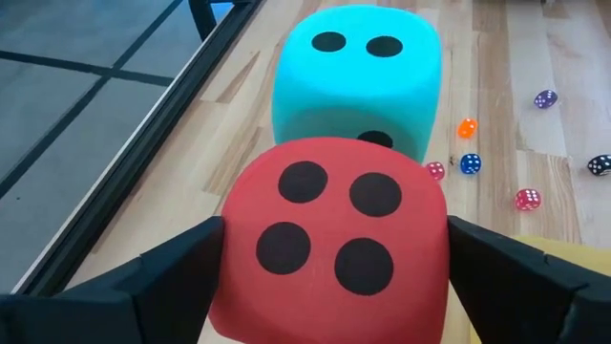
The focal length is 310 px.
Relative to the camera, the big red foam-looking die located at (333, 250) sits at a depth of 8.9 centimeters.
